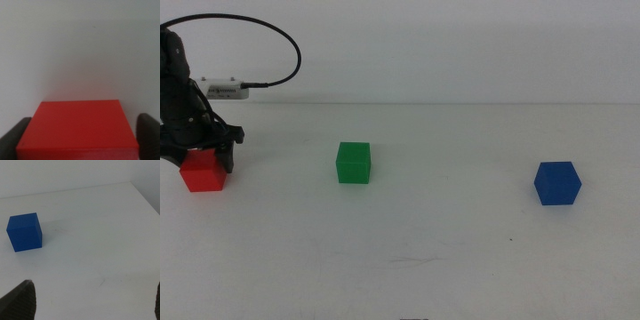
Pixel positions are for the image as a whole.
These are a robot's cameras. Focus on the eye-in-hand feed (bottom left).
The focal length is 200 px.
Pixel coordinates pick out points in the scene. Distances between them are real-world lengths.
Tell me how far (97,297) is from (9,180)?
462mm

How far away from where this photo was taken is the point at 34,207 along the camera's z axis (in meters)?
0.546

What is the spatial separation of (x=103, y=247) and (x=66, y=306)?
0.138m

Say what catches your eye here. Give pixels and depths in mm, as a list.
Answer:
- blue cube (24,231): 363 mm

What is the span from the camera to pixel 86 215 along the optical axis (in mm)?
478

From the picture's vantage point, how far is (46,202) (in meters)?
0.566

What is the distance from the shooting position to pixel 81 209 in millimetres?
510

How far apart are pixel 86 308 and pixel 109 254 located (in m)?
0.116

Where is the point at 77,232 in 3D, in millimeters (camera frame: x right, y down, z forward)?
(-6, -15, 423)

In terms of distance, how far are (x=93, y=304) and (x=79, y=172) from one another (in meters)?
0.433

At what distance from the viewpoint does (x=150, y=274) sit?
30.5 cm

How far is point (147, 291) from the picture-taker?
0.281 meters

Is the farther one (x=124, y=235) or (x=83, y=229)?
(x=83, y=229)

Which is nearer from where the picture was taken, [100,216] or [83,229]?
[83,229]

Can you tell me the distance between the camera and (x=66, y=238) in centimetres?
40.9

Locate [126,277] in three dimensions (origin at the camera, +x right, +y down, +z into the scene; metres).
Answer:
(0.072, 0.057, 0.306)

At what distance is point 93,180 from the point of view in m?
0.614

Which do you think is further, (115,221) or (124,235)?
(115,221)
